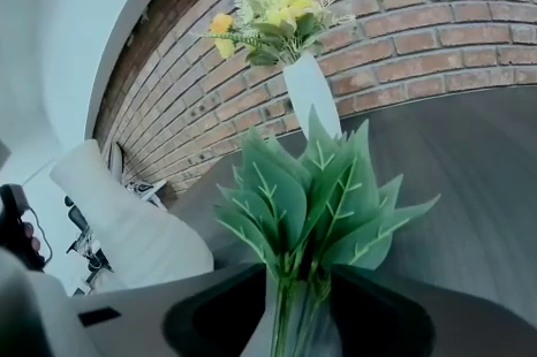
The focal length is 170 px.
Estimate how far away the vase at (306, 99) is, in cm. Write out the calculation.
True span ≈ 7.5 cm
Edge pixels: (291, 104), (331, 92)
Apparent span = √((331 − 291)² + (104 − 92)²) = 42 px
Distance = focal length × true span ÷ apparent span = 170 × 7.5 ÷ 42 = 30.4 cm
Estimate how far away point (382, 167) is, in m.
0.245
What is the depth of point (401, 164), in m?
0.232
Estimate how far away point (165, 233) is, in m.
0.147
